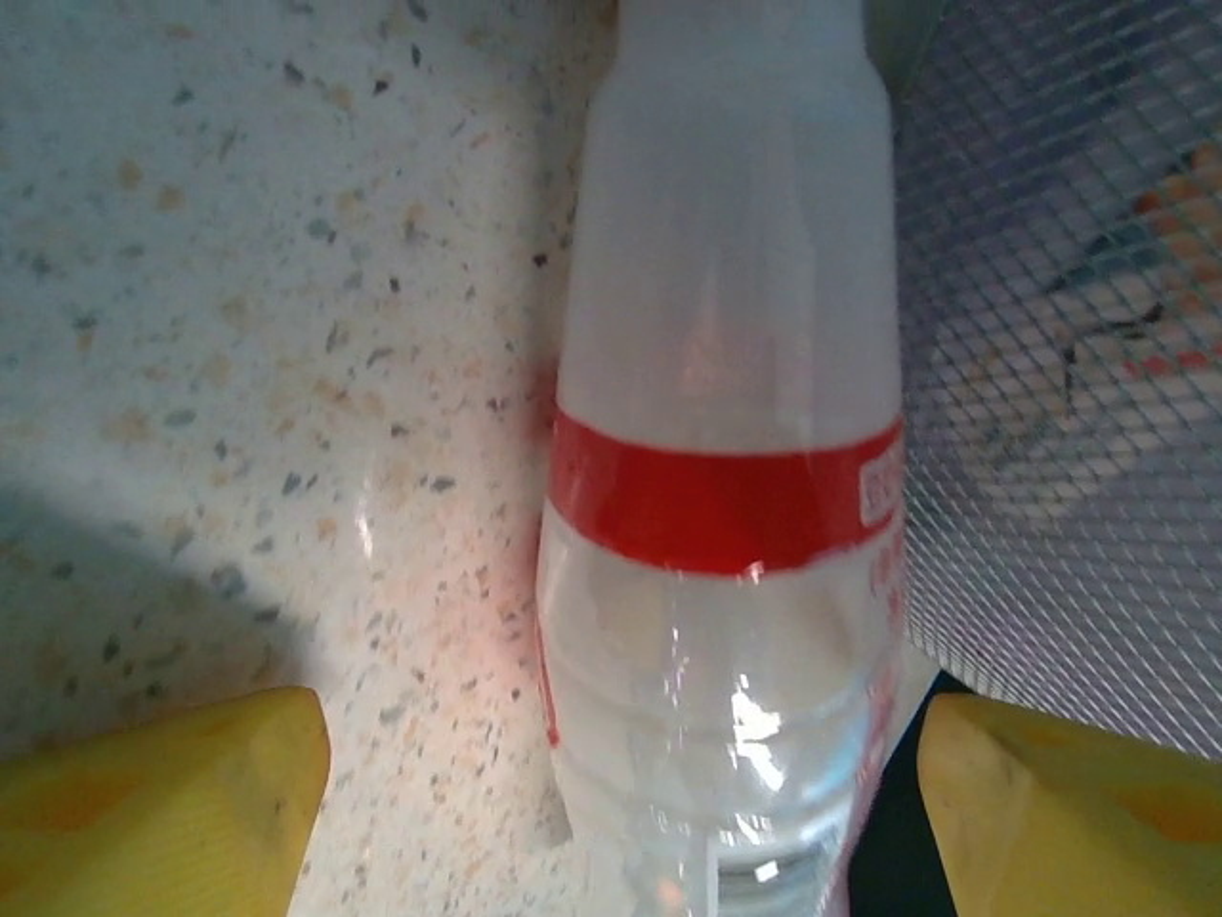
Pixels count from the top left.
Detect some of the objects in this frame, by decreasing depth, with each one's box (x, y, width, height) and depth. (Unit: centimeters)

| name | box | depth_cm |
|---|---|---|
| metal mesh basket | [897, 0, 325, 757] | 9.5 |
| clear plastic bottle | [538, 0, 365, 917] | 8.3 |

